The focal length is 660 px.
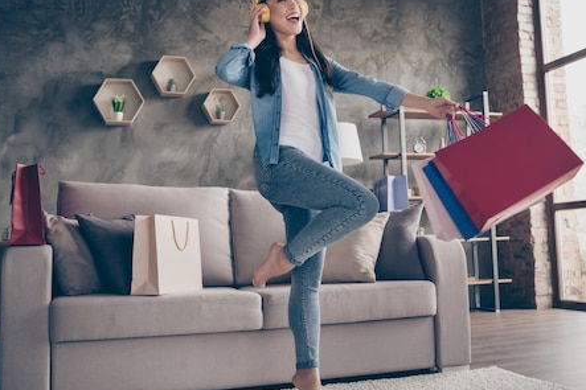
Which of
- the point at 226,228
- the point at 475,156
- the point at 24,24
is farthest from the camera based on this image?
the point at 24,24

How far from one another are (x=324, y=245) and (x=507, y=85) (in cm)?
428

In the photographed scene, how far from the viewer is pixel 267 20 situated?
2059 mm

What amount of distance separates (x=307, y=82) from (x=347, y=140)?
2556 millimetres

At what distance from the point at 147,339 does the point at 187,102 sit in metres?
2.99

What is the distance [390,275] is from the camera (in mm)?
2968

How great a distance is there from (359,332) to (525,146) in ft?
3.94

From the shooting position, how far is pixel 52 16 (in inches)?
193

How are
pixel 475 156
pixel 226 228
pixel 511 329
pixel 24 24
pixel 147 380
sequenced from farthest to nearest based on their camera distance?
pixel 24 24
pixel 511 329
pixel 226 228
pixel 147 380
pixel 475 156

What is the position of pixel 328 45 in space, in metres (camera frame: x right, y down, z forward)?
(0.30, -1.26, 5.54)

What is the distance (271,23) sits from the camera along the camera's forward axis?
6.83 ft

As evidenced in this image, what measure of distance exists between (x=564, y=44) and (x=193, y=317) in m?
4.32

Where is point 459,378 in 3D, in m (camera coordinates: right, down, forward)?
(0.65, 0.71, 2.55)

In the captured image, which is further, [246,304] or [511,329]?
[511,329]

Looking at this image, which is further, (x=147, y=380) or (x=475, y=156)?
(x=147, y=380)

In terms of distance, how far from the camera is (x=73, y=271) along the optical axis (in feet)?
8.33

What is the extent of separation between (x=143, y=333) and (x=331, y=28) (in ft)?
12.4

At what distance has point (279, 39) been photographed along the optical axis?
209cm

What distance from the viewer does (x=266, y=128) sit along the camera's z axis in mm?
1955

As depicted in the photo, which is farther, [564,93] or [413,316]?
[564,93]

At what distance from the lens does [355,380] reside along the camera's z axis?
105 inches

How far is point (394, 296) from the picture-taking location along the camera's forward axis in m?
2.70

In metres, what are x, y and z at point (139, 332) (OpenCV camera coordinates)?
(-0.54, 0.49, 2.38)
